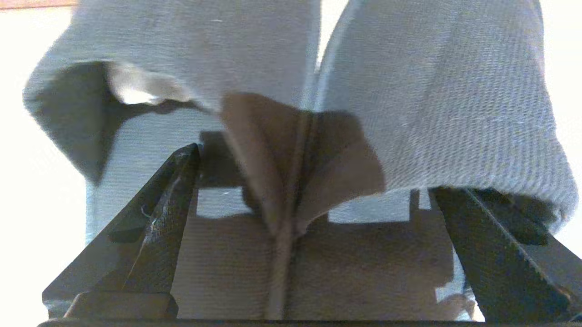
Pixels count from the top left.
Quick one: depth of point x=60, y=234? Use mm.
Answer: About 132 millimetres.
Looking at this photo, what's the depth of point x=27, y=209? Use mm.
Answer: About 132 millimetres.
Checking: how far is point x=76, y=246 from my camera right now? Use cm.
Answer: About 13.3 centimetres.
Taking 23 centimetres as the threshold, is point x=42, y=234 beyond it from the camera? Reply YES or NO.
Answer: NO.
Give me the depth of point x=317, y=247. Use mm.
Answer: About 114 millimetres.
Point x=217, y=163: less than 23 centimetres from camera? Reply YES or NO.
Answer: YES.
